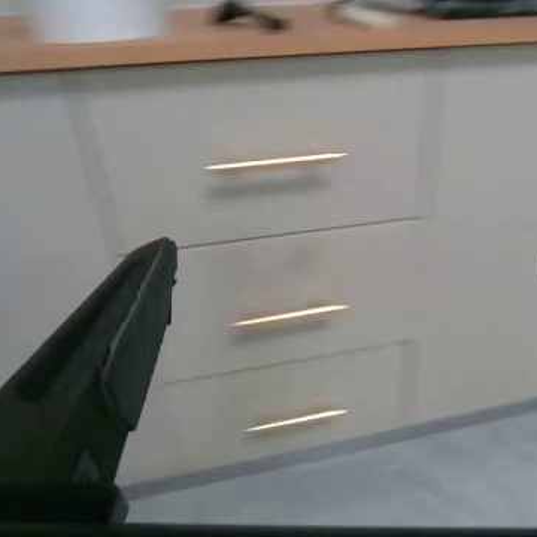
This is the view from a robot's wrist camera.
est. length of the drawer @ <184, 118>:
41.1 cm
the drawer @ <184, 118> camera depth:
57.3 cm
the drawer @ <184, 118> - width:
22.8 cm
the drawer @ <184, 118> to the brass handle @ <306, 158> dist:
15.7 cm
